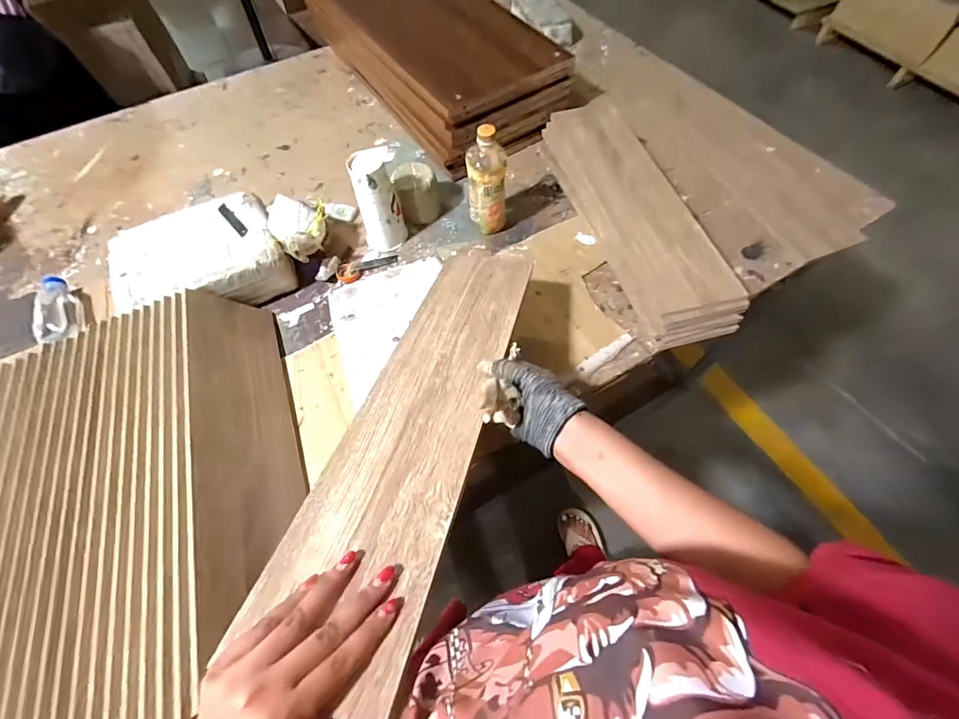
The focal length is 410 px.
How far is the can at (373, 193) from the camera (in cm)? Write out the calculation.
Edge pixels: (368, 148), (386, 253)
Actual size ≈ 20.0 cm
Size in the image = √((386 - 368)² + (253 - 148)²) = 107 px
Distance = focal length × actual size / size in the image = 410 × 20.0 / 107 = 76.6 cm
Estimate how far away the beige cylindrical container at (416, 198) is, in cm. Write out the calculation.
Edge pixels: (407, 162), (428, 225)
Actual size ≈ 13.2 cm
Size in the image = √((428 - 407)² + (225 - 162)²) = 66 px
Distance = focal length × actual size / size in the image = 410 × 13.2 / 66 = 82.0 cm
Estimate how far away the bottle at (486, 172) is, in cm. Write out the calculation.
Edge pixels: (482, 123), (492, 234)
Actual size ≈ 20.1 cm
Size in the image = √((492 - 482)² + (234 - 123)²) = 111 px
Distance = focal length × actual size / size in the image = 410 × 20.1 / 111 = 74.2 cm
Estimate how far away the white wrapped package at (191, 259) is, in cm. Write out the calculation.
Edge pixels: (112, 304), (292, 260)
Actual size ≈ 33.8 cm
Size in the image = √((292 - 112)² + (304 - 260)²) = 185 px
Distance = focal length × actual size / size in the image = 410 × 33.8 / 185 = 74.9 cm
